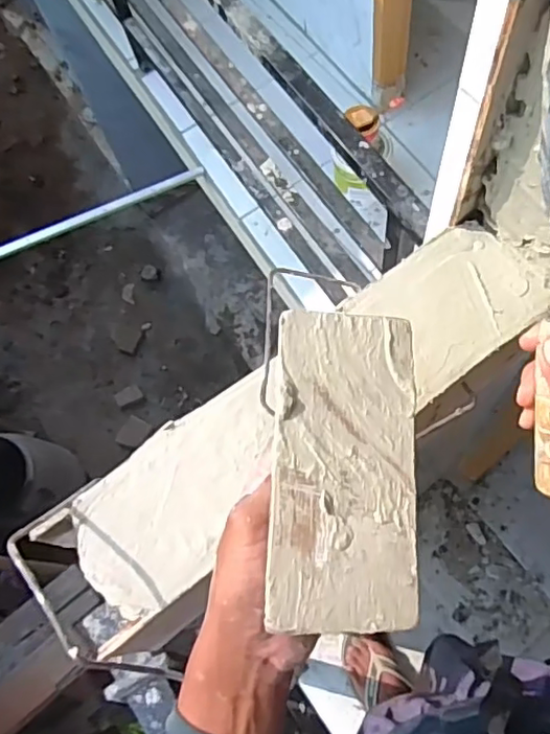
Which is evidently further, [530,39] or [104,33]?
[104,33]

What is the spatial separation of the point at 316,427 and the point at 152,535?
201 millimetres

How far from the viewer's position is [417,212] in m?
0.917

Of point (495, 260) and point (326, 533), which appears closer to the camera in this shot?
point (326, 533)

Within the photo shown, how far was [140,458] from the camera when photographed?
1.712 feet

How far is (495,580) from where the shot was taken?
1396 mm

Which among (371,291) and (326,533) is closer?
(326,533)

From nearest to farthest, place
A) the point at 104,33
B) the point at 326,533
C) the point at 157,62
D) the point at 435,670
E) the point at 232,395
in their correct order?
the point at 326,533 < the point at 232,395 < the point at 435,670 < the point at 157,62 < the point at 104,33

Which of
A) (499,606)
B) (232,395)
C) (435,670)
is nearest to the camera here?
(232,395)

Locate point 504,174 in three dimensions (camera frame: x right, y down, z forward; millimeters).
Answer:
(183, -154, 482)

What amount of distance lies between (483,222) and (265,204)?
1.223 m

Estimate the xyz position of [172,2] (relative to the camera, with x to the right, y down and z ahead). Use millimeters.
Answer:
(-234, -834, 1409)

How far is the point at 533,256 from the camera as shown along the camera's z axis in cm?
52.8

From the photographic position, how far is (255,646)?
1.171ft

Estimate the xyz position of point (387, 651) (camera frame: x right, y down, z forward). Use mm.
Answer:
(241, 599, 1362)

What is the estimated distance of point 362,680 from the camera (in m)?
1.334

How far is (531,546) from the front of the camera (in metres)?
1.403

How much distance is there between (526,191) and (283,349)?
250 millimetres

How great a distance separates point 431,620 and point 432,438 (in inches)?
15.38

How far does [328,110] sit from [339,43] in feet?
3.972

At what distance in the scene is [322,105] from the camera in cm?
101.2

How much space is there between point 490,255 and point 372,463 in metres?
0.275

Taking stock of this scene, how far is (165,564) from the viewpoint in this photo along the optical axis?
0.489 meters
